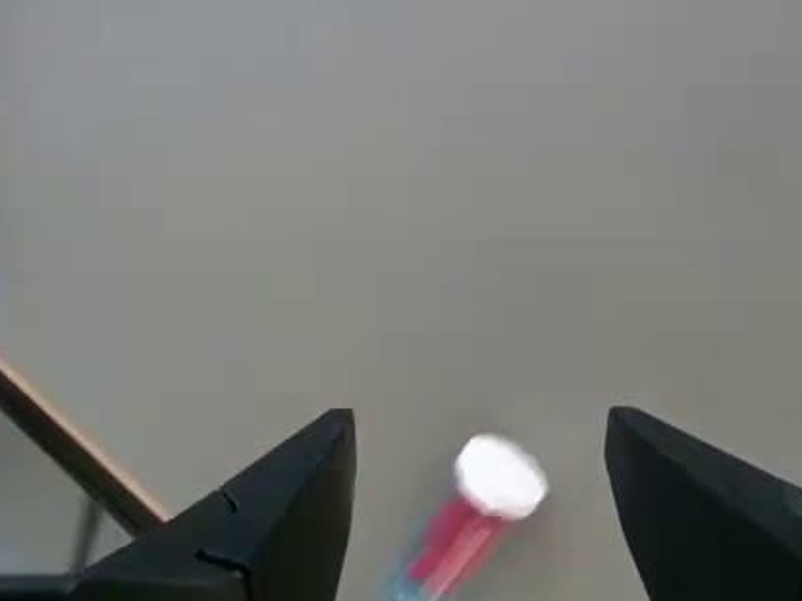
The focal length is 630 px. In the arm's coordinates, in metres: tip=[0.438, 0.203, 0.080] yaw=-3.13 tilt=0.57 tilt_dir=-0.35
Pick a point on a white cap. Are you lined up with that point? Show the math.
White cap: at (502, 480)
Where the gripper would land: (620, 361)
Gap right in the picture: about -0.025 m
Gap up in the picture: about -0.033 m
Picture right, in the arm's axes = (cos(yaw), sin(yaw)) = (cos(-3.13), sin(-3.13)) = (-1.000, -0.012)
Picture up, in the arm's axes = (-sin(yaw), cos(yaw)) = (0.012, -1.000)
Move = gap right * picture right + gap up * picture up = -0.025 * (-1.000, -0.012) + (-0.033) * (0.012, -1.000) = (0.025, 0.033) m
Goal = tip + move = (0.438, 0.203) + (0.025, 0.033) = (0.463, 0.236) m
Length of the move = sqrt(0.025^2 + 0.033^2) = 0.041 m
Lined up (within 0.02 m)? 0.041 >= 0.02, so no
